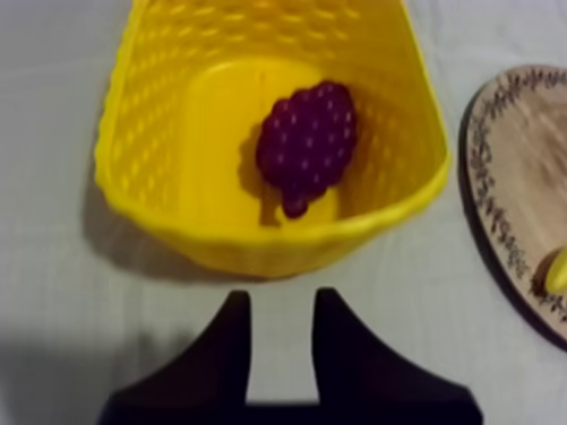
does the camera sit more than 9.2 centimeters from the yellow basket at (265, 240)
True or false?
true
What's the distance from my viewpoint to the point at (16, 353)?
26.9 centimeters
Which object has the greater depth, the wooden board at (548, 170) or the cloth at (16, 283)?
the wooden board
Need the closer of the point at (8, 225) and the point at (3, 64) to the camera.
the point at (8, 225)
Which of these is closer to the viewer: the point at (423, 101) or the point at (455, 287)?
the point at (423, 101)
How far away does the point at (228, 64) sit from the point where this was shot?
37.7 centimeters
How far into the scene is the point at (189, 113), counting from the camera?
35.2 centimeters
